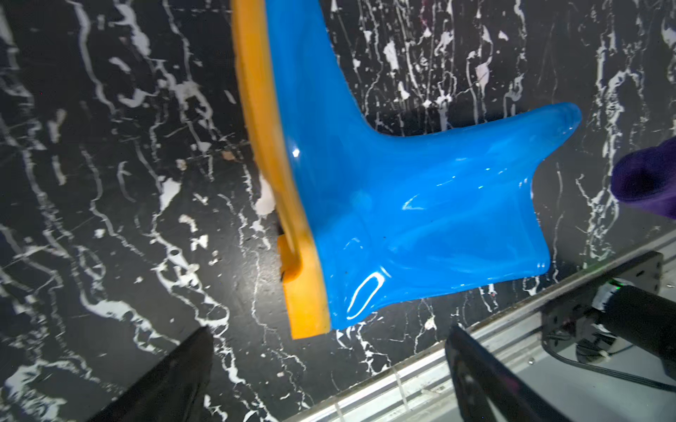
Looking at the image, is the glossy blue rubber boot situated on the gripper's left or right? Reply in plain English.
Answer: That's right.
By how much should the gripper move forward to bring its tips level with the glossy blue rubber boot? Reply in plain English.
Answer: I'd say 5.0in.
